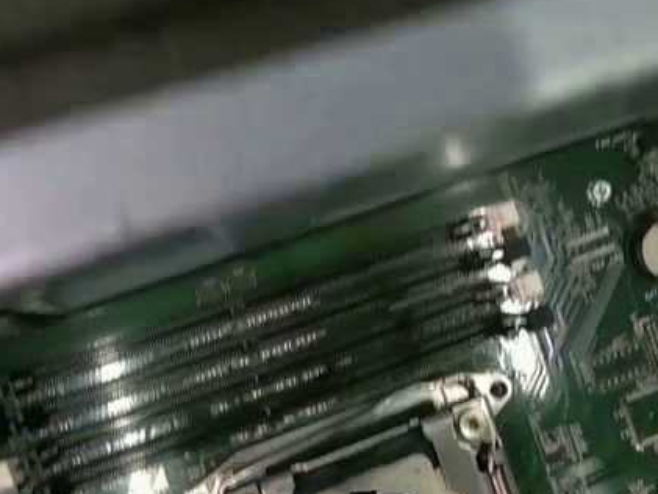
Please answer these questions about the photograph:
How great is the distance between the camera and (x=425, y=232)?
0.185 m

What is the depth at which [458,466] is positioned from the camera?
0.578 ft

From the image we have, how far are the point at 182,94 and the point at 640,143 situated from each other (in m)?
0.198

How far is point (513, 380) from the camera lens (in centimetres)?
18.7

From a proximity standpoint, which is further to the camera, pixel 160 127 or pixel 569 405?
pixel 569 405

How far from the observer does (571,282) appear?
0.191 m

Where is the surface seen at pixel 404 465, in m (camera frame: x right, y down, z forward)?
(0.022, 0.062, 0.174)

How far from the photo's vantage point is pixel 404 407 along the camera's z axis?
0.591 feet

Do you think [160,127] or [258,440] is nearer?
[160,127]

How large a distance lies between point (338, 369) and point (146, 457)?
6.0 cm

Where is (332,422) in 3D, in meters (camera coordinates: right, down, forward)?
(0.001, 0.051, 0.178)

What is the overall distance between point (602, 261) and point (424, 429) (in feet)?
0.254

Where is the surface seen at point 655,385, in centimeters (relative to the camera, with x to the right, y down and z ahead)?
(10.4, 4.4, 19.2)

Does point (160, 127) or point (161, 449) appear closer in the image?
point (160, 127)

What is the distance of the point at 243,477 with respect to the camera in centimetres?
17.4

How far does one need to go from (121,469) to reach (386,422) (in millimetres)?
77

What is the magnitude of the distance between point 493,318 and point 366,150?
16.0 centimetres

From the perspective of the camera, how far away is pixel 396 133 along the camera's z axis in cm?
3.5

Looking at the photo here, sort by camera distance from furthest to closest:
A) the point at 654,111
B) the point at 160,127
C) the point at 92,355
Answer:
the point at 654,111 > the point at 92,355 > the point at 160,127

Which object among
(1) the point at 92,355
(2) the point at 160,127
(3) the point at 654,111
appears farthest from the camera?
(3) the point at 654,111

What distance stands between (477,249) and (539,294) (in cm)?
2.2

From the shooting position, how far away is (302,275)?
0.594ft

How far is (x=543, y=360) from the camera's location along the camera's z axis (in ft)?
0.618
